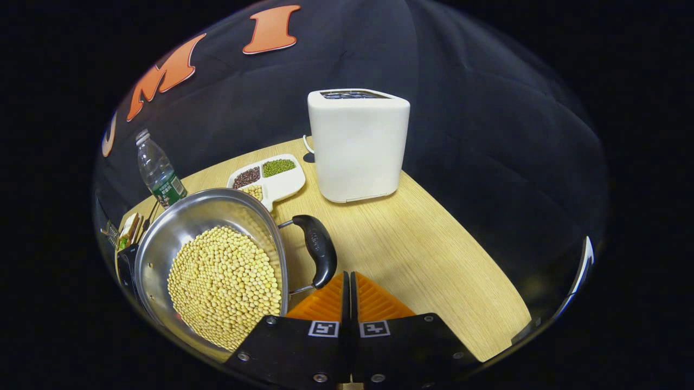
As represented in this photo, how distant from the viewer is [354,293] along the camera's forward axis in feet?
0.330

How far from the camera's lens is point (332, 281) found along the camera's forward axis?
120 mm

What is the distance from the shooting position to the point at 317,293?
0.102 m

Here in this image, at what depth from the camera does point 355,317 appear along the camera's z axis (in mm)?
72

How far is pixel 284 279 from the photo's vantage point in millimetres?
118

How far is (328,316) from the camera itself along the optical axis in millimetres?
73

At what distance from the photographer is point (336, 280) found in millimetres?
122
